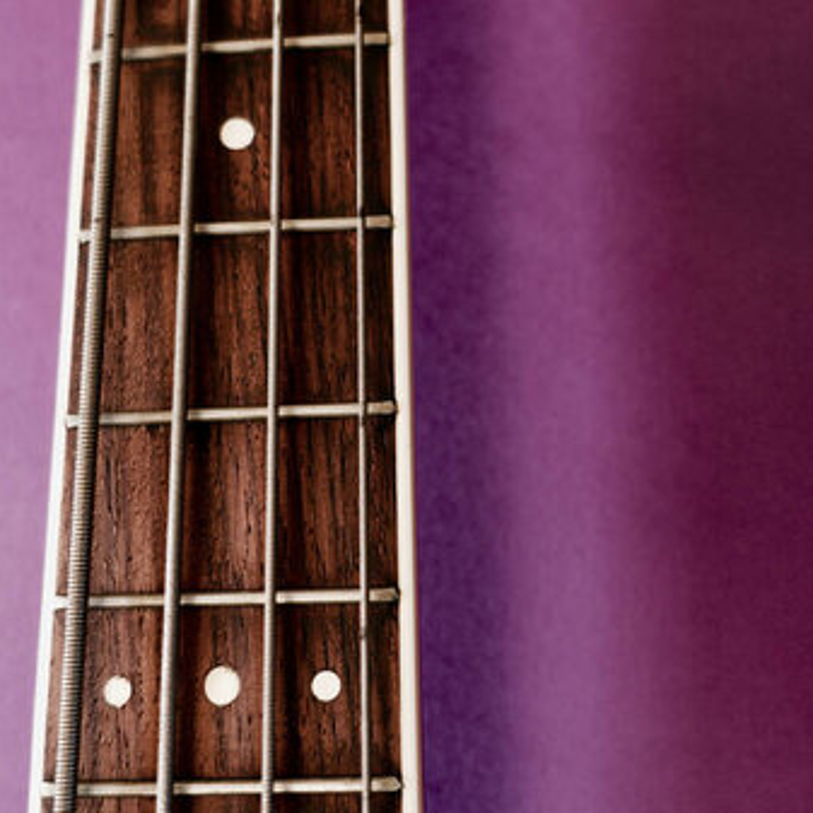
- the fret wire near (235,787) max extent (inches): 2.2
